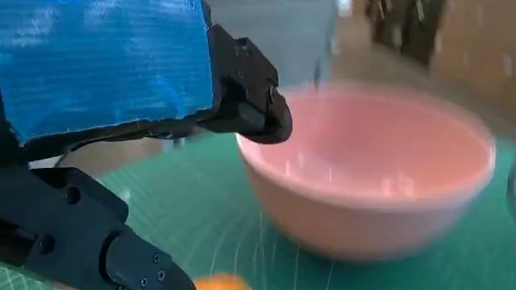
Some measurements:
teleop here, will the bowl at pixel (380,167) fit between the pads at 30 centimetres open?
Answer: Yes.
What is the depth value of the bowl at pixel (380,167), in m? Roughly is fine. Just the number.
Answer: 0.37
